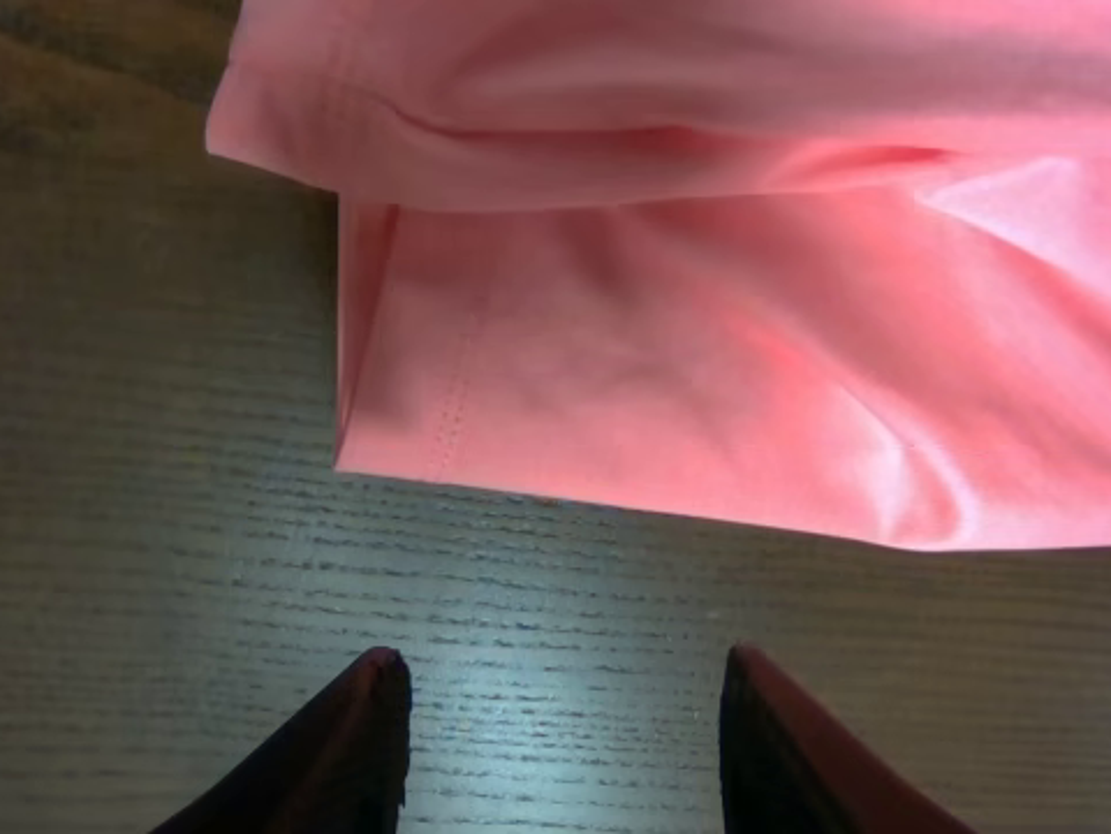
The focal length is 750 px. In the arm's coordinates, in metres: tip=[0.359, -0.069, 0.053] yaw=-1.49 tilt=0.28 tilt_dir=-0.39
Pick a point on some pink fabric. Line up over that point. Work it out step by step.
Pink fabric: at (813, 265)
Going straight down, the gripper lands at: (507, 519)
Error right in the image ≈ 0.060 m
Error up in the image ≈ 0.052 m
Image right, in the arm's axes = (cos(yaw), sin(yaw)) = (cos(-1.49), sin(-1.49)) = (0.081, -0.997)
Image up, in the arm's axes = (-sin(yaw), cos(yaw)) = (0.997, 0.081)
Move = error right * image right + error up * image up = 0.060 * (0.081, -0.997) + 0.052 * (0.997, 0.081) = (0.057, -0.056) m
New position = tip + move = (0.359, -0.069) + (0.057, -0.056) = (0.416, -0.125) m
Length of the move = sqrt(0.057^2 + (-0.056)^2) = 0.080 m
Lined up to begin with (within 0.02 m)? 0.080 >= 0.02, so no
